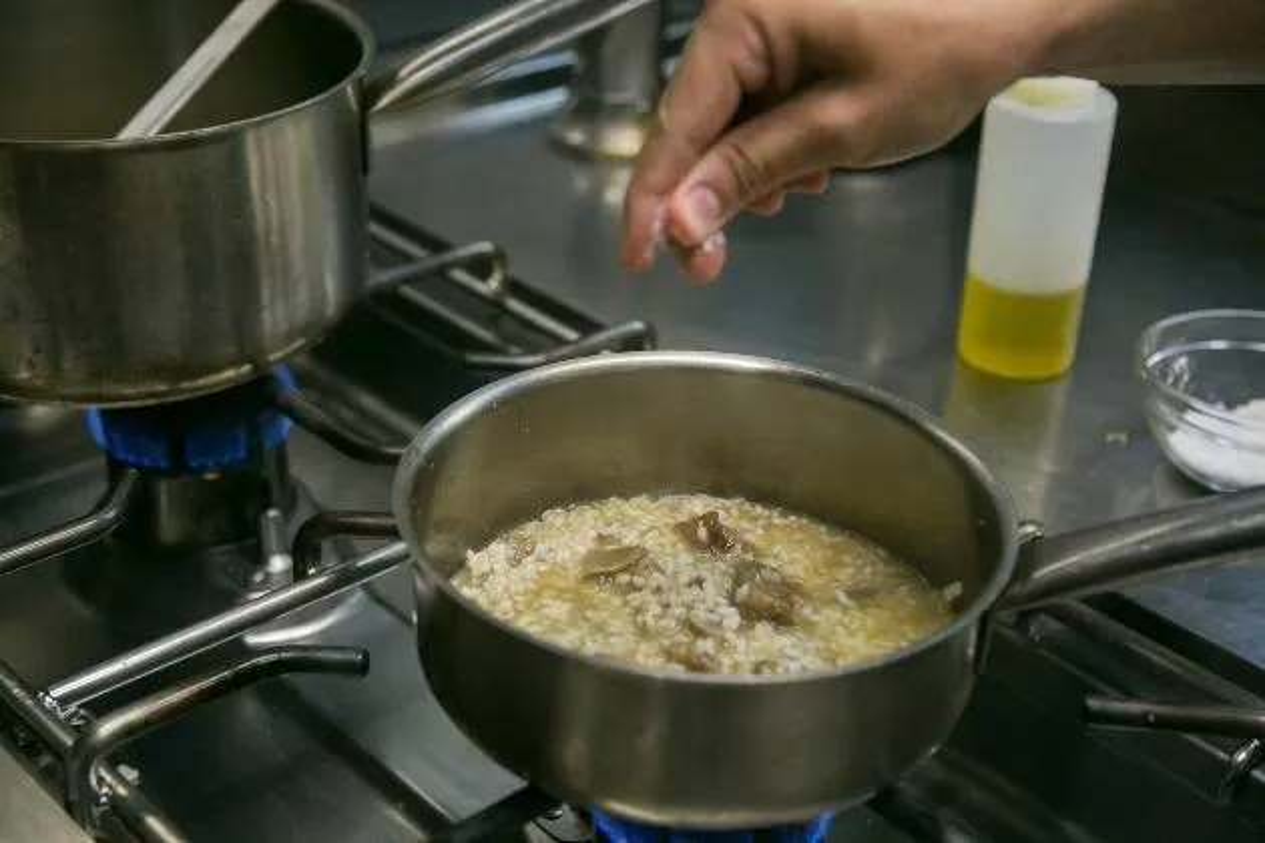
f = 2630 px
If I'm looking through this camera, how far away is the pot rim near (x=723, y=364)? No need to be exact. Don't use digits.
ninety-five centimetres
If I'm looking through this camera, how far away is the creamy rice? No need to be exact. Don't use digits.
ninety-one centimetres
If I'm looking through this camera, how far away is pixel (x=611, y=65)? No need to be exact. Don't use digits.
one hundred forty centimetres
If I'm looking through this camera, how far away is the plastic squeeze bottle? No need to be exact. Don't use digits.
one hundred fourteen centimetres
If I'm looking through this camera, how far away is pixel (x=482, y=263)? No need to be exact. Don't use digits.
one hundred twenty-three centimetres
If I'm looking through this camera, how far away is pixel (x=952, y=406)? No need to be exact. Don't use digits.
one hundred fifteen centimetres
